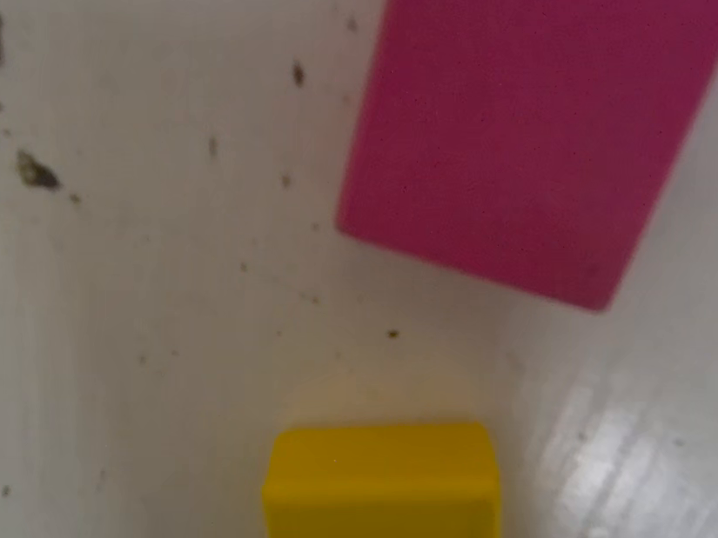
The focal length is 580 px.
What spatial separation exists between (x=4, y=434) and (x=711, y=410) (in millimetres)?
98

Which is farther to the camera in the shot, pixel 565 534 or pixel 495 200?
pixel 565 534

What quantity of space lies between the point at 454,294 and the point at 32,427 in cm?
6.2

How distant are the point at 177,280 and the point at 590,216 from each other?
0.048 meters

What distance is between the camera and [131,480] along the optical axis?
3.24 inches

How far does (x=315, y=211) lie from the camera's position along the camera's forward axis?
7.0cm

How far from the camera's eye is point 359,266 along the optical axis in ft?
0.235

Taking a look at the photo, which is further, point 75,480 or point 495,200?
point 75,480

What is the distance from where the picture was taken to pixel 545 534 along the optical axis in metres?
0.081

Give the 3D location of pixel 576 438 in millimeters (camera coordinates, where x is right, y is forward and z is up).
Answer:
(29, 76, -22)

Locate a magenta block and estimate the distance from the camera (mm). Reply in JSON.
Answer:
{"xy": [550, 72], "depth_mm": 53}

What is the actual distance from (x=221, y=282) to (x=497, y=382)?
37 millimetres

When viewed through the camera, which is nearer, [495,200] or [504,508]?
[495,200]

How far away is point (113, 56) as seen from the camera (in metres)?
0.067

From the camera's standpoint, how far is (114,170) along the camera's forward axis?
7.0cm

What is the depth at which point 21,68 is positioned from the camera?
68 millimetres

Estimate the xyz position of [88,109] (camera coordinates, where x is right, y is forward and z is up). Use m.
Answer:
(-0.031, 0.069, 0.016)

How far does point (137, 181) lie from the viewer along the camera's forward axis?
71 mm
